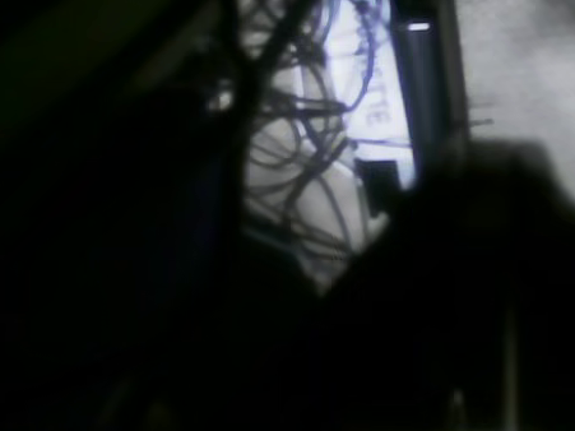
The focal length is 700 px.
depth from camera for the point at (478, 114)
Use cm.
64.9 cm
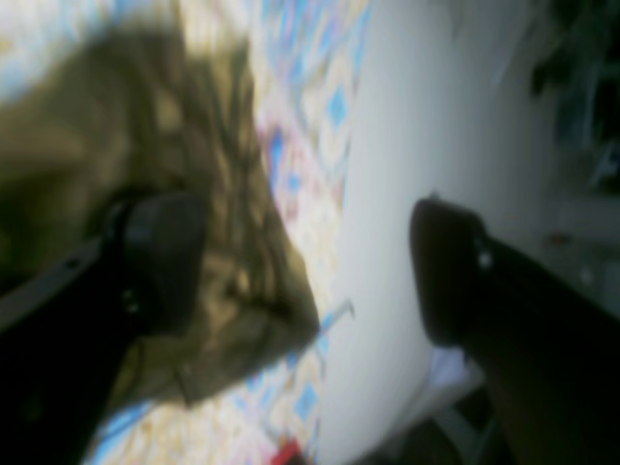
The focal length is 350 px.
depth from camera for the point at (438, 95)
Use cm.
42.8 cm
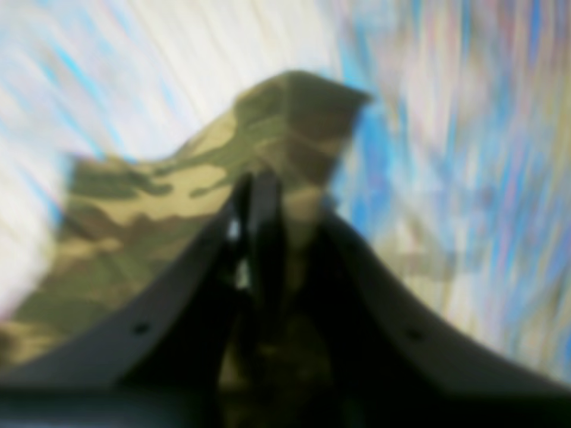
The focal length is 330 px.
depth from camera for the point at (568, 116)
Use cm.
22.0 cm
